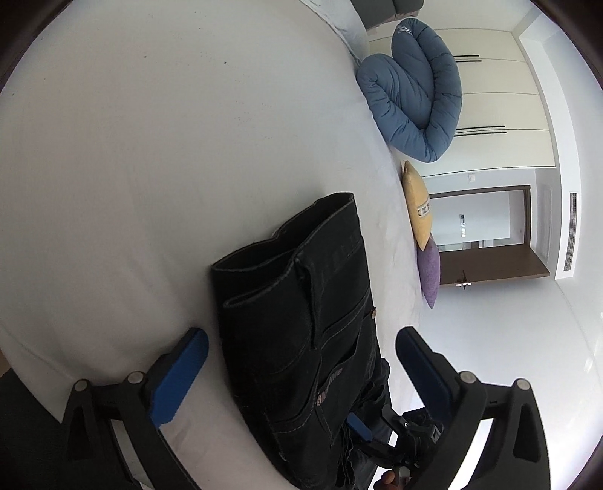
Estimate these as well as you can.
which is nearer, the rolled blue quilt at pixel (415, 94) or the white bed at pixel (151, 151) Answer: The white bed
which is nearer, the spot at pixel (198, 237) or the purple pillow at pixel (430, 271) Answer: The spot at pixel (198, 237)
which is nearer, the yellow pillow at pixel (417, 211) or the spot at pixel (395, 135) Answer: The spot at pixel (395, 135)
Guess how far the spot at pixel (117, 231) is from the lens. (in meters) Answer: 0.071 m
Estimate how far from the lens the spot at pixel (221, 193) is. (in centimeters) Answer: 12.4 cm
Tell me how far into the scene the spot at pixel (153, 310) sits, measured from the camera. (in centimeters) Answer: 8.4 cm
